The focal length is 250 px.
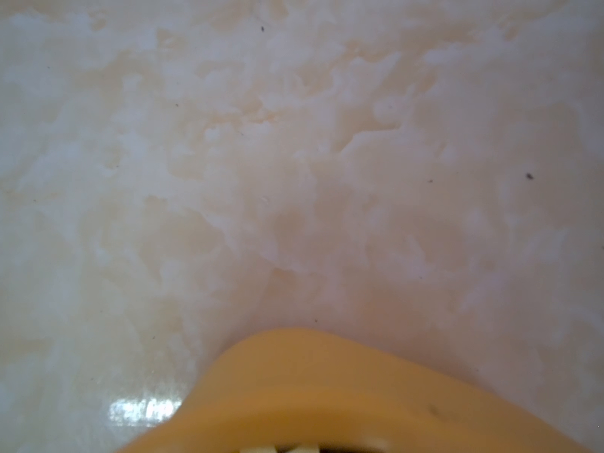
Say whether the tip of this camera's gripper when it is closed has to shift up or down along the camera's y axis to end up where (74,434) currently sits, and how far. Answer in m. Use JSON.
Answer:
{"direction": "down", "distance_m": 0.027}

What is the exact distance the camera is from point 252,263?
9.9 centimetres

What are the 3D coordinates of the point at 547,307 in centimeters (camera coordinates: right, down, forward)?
(9.5, 3.0, 10.8)

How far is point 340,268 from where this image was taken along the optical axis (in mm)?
102

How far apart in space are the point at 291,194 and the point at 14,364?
0.129 meters

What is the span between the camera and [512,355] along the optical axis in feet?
0.349

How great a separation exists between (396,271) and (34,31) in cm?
17.2

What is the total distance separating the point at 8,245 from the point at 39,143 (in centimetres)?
4.1

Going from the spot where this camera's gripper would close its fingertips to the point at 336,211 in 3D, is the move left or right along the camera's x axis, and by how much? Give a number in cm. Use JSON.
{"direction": "right", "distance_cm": 2.3}

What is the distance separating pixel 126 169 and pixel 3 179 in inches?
1.98

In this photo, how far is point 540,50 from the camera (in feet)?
0.362

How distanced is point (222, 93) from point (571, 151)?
0.459 feet

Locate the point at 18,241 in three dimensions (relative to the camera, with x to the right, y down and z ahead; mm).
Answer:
(-115, 6, 92)

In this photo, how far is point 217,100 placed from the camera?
0.325ft

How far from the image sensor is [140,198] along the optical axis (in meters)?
0.096

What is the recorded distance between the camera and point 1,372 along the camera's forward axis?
9.0 centimetres

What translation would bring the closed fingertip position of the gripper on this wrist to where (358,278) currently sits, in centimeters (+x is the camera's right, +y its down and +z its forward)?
(3.2, -3.1, 0.8)

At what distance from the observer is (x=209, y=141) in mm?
99

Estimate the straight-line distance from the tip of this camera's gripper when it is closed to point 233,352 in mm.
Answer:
17

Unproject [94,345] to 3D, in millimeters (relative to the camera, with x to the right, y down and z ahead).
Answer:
(-83, 45, 94)

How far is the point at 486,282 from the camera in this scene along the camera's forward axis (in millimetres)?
106

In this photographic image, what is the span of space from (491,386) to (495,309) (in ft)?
0.091
